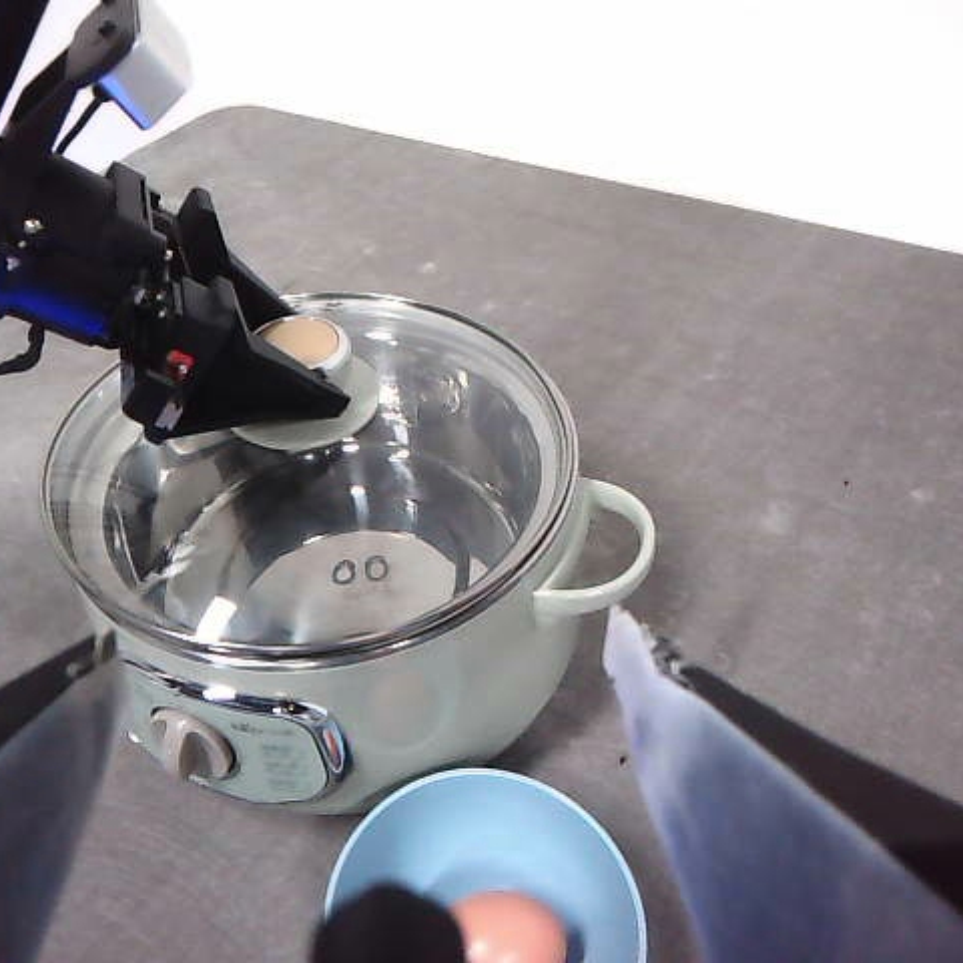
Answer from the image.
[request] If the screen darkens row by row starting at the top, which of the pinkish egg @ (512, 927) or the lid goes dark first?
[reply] The lid.
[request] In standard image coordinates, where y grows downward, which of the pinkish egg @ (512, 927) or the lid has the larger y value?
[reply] The pinkish egg.
